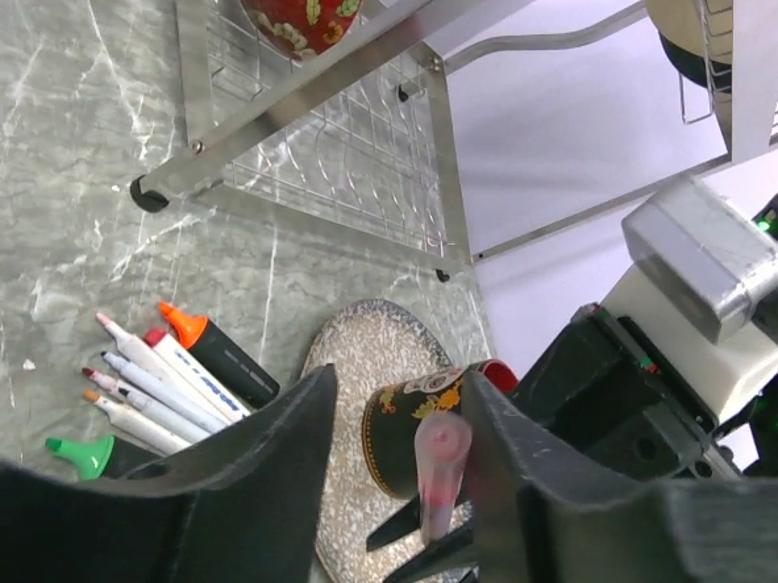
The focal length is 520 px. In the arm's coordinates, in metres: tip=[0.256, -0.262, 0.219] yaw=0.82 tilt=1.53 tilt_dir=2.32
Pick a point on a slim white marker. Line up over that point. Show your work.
Slim white marker: pixel (162, 391)
Where the gripper would land: (46, 485)
Offset right in the picture: about 0.031 m
Offset up in the picture: about 0.059 m
Picture right, in the arm's axes = (cos(yaw), sin(yaw)) = (cos(0.82), sin(0.82)) = (0.682, 0.731)
Picture up, in the arm's axes = (-sin(yaw), cos(yaw)) = (-0.731, 0.682)
Move = offset right * picture right + offset up * picture up = 0.031 * (0.682, 0.731) + 0.059 * (-0.731, 0.682) = (-0.022, 0.063) m
New position = tip + move = (0.256, -0.262) + (-0.022, 0.063) = (0.234, -0.199) m
Distance to move = sqrt((-0.022)^2 + 0.063^2) = 0.067 m
Lined up to begin with (within 0.02 m)? 0.067 >= 0.02, so no
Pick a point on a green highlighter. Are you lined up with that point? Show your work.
Green highlighter: pixel (109, 457)
Where the gripper would land: (46, 485)
Offset right in the picture: about 0.015 m
Offset up in the picture: about 0.015 m
Picture right, in the arm's axes = (cos(yaw), sin(yaw)) = (cos(0.82), sin(0.82)) = (0.682, 0.731)
Picture up, in the arm's axes = (-sin(yaw), cos(yaw)) = (-0.731, 0.682)
Move = offset right * picture right + offset up * picture up = 0.015 * (0.682, 0.731) + 0.015 * (-0.731, 0.682) = (-0.001, 0.021) m
New position = tip + move = (0.256, -0.262) + (-0.001, 0.021) = (0.255, -0.241) m
Distance to move = sqrt((-0.001)^2 + 0.021^2) = 0.021 m
Lined up (within 0.02 m)? 0.021 >= 0.02, so no
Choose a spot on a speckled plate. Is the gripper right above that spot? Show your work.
Speckled plate: pixel (378, 345)
Where the gripper would land: (46, 485)
Offset right in the picture: about 0.217 m
Offset up in the picture: about 0.186 m
Picture right, in the arm's axes = (cos(yaw), sin(yaw)) = (cos(0.82), sin(0.82)) = (0.682, 0.731)
Picture up, in the arm's axes = (-sin(yaw), cos(yaw)) = (-0.731, 0.682)
Move = offset right * picture right + offset up * picture up = 0.217 * (0.682, 0.731) + 0.186 * (-0.731, 0.682) = (0.012, 0.285) m
New position = tip + move = (0.256, -0.262) + (0.012, 0.285) = (0.268, 0.023) m
Distance to move = sqrt(0.012^2 + 0.285^2) = 0.285 m
Lined up (within 0.02 m)? 0.285 >= 0.02, so no
